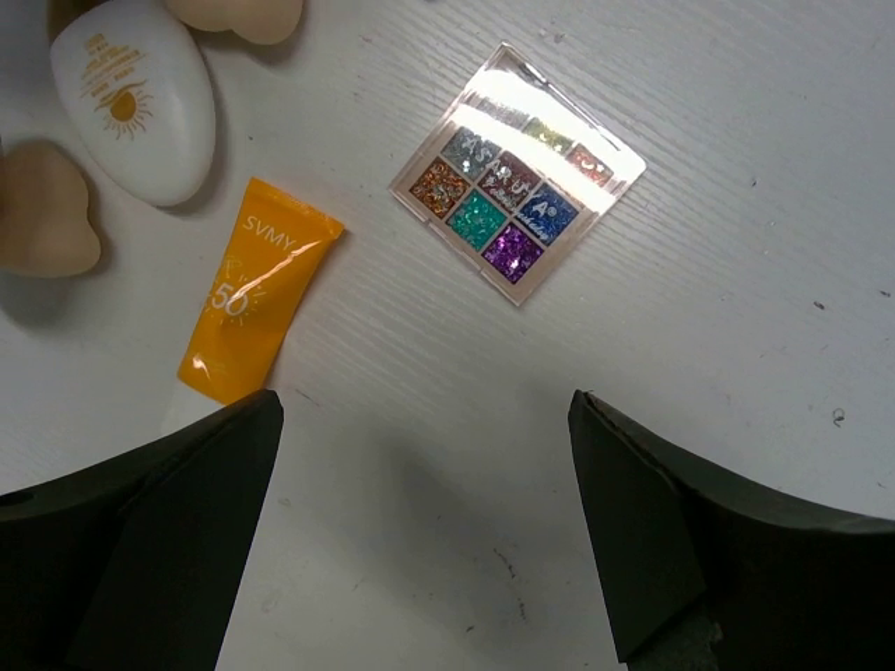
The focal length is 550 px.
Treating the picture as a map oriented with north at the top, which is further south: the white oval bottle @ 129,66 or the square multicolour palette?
The square multicolour palette
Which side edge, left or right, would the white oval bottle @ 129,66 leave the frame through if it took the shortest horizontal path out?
Left
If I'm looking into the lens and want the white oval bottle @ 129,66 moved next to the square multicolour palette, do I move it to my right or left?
Left
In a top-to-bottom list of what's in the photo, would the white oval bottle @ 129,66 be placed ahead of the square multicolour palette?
Yes
